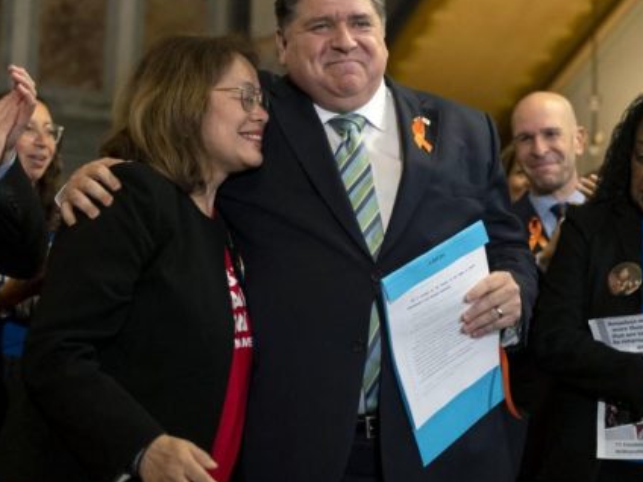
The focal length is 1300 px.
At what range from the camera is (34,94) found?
7.83 feet

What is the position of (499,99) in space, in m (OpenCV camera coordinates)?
(1.41, -1.12, 10.25)

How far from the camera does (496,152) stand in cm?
251

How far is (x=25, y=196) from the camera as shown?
2.53 meters

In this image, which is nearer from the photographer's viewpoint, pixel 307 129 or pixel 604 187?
pixel 307 129

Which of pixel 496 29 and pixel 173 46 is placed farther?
pixel 496 29

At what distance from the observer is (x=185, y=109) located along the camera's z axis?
2.23 metres

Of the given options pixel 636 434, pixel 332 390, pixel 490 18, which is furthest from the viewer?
pixel 490 18

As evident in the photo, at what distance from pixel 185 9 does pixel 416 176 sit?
890cm

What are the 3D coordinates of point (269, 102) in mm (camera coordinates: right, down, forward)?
(-97, -258, 2408)

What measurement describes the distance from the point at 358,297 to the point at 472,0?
739cm

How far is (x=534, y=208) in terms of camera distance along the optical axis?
4241 mm

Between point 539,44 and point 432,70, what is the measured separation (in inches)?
32.7

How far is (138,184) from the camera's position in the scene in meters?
2.15

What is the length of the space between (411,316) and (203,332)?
0.36 metres

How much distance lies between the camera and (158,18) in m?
10.9

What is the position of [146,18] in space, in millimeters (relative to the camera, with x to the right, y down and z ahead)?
(-1470, -1864, 10851)

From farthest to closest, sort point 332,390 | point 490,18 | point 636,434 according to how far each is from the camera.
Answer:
point 490,18 > point 636,434 > point 332,390

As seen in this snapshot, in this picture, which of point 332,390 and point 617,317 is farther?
point 617,317

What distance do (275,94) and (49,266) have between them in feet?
1.89

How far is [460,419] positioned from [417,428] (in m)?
0.10

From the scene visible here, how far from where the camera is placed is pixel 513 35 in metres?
9.67

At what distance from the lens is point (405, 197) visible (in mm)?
2280
